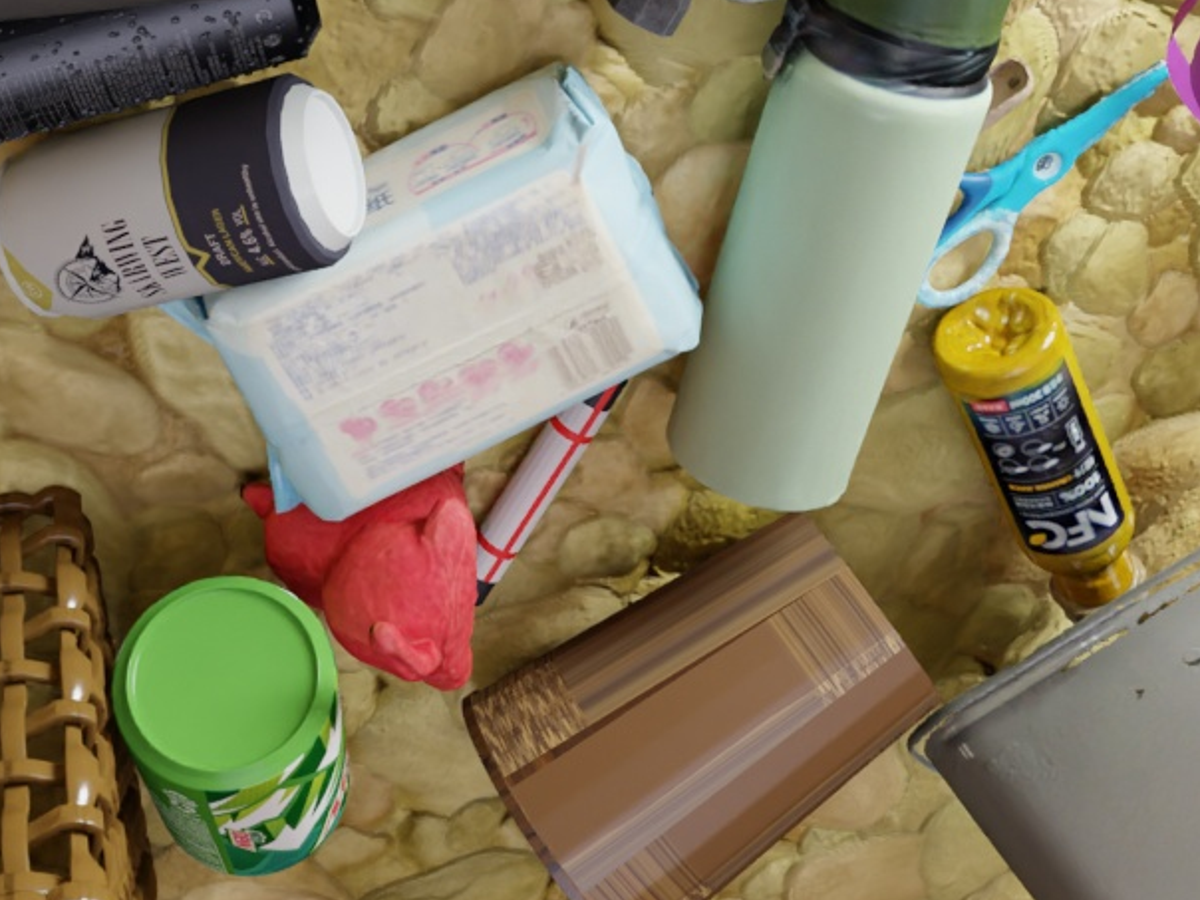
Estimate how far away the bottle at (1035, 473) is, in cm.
79.0
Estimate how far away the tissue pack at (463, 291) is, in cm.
66.8
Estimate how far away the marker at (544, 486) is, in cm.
75.2
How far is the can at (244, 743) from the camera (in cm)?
72.5
